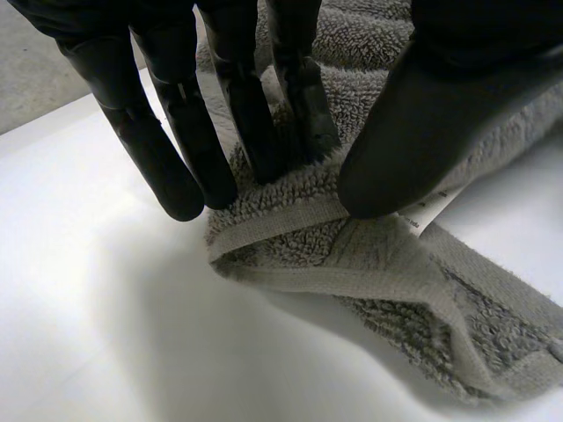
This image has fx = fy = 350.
Question: How far from the spot at pixel x=310, y=335 is the spot at pixel x=282, y=344 in centimetres?
Answer: From the spot at pixel x=282, y=344 to the spot at pixel x=310, y=335 it is 1.5 cm.

Question: camera to the spot at pixel x=282, y=344 distance pls
In centimetres, please.
Answer: The distance from the camera to the spot at pixel x=282, y=344 is 18.2 cm.

Question: closer to camera: the spot at pixel x=137, y=129 or the spot at pixel x=310, y=335?
Answer: Of the spot at pixel x=137, y=129 and the spot at pixel x=310, y=335, the shallower in depth is the spot at pixel x=137, y=129.

Question: What's the depth of the spot at pixel x=232, y=381 in this frame in centimetres?
Answer: Relative to the camera, the spot at pixel x=232, y=381 sits at a depth of 17.2 cm.

